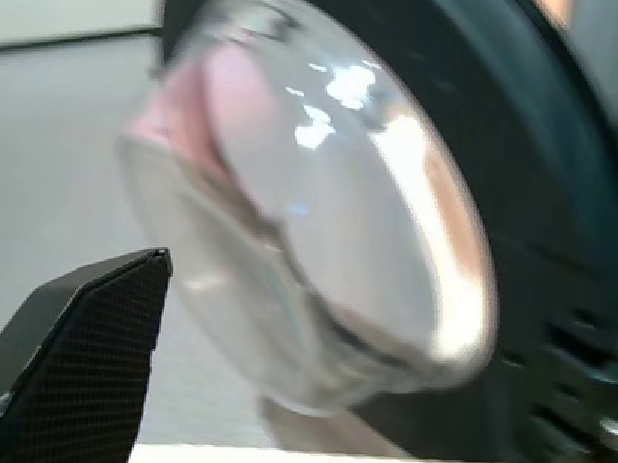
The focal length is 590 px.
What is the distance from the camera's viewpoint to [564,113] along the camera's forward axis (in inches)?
9.43

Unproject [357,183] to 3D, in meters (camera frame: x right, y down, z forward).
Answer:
(0.026, -0.025, 0.303)

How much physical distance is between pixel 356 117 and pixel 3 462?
10.07 inches

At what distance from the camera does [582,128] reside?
24.0 cm

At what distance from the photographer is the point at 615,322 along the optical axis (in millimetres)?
256

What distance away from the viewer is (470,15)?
9.66 inches

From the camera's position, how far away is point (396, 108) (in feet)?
0.958

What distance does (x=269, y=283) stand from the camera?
357mm

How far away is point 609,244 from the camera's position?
24.5 cm

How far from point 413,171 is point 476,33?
76mm

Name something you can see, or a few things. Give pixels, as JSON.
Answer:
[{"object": "glass porthole door", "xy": [314, 195]}]

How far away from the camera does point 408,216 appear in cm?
29.8

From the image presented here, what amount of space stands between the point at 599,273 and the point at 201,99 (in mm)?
251

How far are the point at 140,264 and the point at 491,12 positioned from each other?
0.207 meters

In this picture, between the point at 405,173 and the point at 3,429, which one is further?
the point at 405,173

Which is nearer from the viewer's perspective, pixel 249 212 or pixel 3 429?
pixel 3 429

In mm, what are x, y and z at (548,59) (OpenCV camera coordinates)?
(103, -74, 242)
